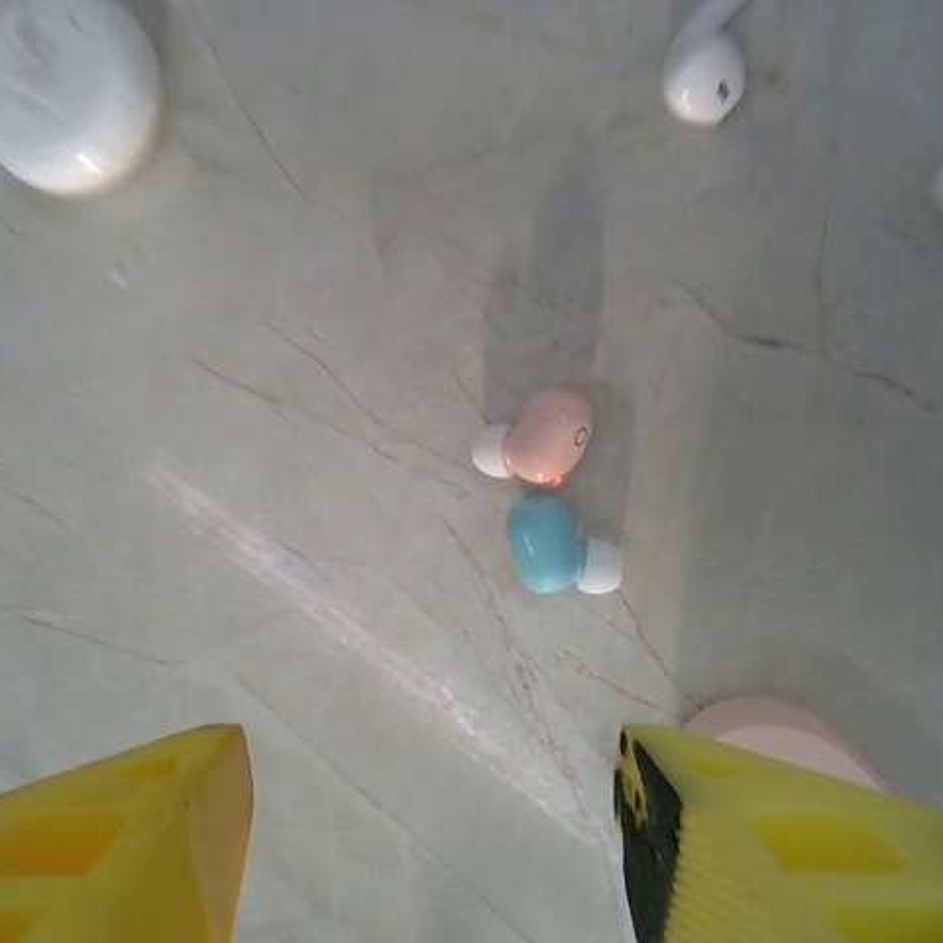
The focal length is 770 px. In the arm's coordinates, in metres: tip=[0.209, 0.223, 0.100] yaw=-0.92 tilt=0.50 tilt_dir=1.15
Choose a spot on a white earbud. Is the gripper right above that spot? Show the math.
White earbud: pixel (706, 69)
Going straight down, the gripper lands at: (526, 614)
Offset right in the image ~ 0.039 m
Offset up in the image ~ 0.112 m
Image right, in the arm's axes = (cos(yaw), sin(yaw)) = (cos(-0.92), sin(-0.92)) = (0.606, -0.796)
Image up, in the arm's axes = (-sin(yaw), cos(yaw)) = (0.796, 0.606)
Move = offset right * image right + offset up * image up = 0.039 * (0.606, -0.796) + 0.112 * (0.796, 0.606) = (0.113, 0.037) m
Target = tip + move = (0.209, 0.223) + (0.113, 0.037) = (0.322, 0.260) m
Length of the move = sqrt(0.113**2 + 0.037**2) = 0.119 m
Lined up (within 0.02 m)? 0.119 >= 0.02, so no
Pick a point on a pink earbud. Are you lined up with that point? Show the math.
Pink earbud: pixel (535, 450)
Going straight down, the gripper lands at: (526, 614)
Offset right in the image ~ 0.005 m
Offset up in the image ~ 0.038 m
Image right, in the arm's axes = (cos(yaw), sin(yaw)) = (cos(-0.92), sin(-0.92)) = (0.606, -0.796)
Image up, in the arm's axes = (-sin(yaw), cos(yaw)) = (0.796, 0.606)
Move = offset right * image right + offset up * image up = 0.005 * (0.606, -0.796) + 0.038 * (0.796, 0.606) = (0.033, 0.019) m
Target = tip + move = (0.209, 0.223) + (0.033, 0.019) = (0.242, 0.242) m
Length of the move = sqrt(0.033**2 + 0.019**2) = 0.038 m
Lined up (within 0.02 m)? 0.038 >= 0.02, so no
